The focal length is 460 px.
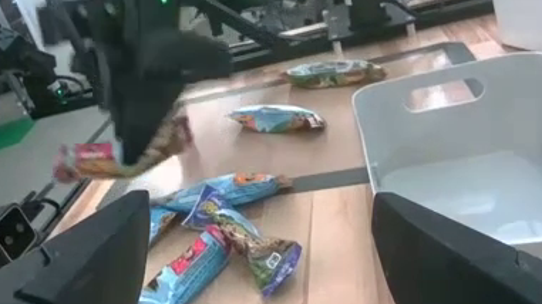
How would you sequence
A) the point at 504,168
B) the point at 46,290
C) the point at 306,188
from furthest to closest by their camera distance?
the point at 306,188, the point at 504,168, the point at 46,290

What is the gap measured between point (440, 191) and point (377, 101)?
83 mm

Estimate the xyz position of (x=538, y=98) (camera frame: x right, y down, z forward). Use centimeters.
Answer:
(19.4, -4.0, 35.9)

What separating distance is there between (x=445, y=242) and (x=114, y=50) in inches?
11.65

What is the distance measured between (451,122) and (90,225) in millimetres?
351

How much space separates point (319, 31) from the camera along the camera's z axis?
29.91 inches

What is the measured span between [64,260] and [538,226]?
324 mm

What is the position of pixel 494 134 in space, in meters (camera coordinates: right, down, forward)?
(0.175, -0.015, 0.388)

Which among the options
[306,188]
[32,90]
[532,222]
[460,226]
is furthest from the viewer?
[32,90]

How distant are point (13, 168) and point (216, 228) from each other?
9.495 feet

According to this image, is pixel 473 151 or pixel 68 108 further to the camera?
pixel 68 108

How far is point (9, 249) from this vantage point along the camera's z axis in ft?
1.325

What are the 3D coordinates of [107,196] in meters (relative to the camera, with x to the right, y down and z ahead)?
(-0.182, 0.050, 0.499)

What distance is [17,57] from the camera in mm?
757

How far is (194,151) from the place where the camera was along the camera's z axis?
1.787 ft

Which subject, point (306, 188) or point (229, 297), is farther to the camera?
point (306, 188)

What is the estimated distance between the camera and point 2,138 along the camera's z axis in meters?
3.342

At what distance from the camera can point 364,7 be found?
2.318 feet

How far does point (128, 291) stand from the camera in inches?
3.43

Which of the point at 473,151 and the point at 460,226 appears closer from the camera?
the point at 460,226

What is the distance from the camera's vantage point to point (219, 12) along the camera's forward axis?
0.727 m

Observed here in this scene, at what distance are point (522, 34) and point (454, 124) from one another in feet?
0.774

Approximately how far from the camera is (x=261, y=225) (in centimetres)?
38.9
